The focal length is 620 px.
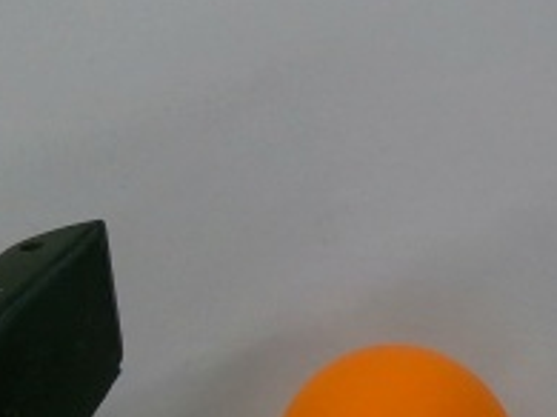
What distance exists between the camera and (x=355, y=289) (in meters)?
0.14

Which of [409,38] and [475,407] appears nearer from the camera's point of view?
[475,407]

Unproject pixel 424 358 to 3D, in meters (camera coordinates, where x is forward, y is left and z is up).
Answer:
(0.095, -0.023, -0.024)

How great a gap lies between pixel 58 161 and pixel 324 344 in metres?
0.08

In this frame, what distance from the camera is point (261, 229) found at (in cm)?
14.6

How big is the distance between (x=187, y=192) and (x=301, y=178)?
2.7 centimetres

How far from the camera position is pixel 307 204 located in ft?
0.49

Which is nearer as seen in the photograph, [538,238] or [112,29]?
[538,238]

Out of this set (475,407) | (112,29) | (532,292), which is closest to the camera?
(475,407)

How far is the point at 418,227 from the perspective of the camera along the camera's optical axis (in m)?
0.15

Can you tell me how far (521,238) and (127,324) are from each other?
0.303ft

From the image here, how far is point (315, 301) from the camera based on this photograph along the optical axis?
0.14 metres

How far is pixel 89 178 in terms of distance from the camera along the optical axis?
0.504 feet

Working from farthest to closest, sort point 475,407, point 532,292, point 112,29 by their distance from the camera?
point 112,29 → point 532,292 → point 475,407

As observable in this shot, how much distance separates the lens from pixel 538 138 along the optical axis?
6.34 inches

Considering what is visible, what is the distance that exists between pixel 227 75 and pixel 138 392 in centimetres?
8.7

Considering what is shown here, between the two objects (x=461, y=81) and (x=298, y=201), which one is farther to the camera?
(x=461, y=81)

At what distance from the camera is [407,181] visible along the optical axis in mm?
153

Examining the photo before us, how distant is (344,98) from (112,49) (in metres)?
0.06

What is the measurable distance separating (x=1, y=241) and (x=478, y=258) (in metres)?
0.11

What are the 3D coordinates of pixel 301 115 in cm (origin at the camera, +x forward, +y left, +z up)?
(16.4, -0.7, 2.4)

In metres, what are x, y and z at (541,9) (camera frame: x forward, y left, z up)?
(0.188, -0.083, 0.063)

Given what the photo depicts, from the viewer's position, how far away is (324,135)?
161 millimetres
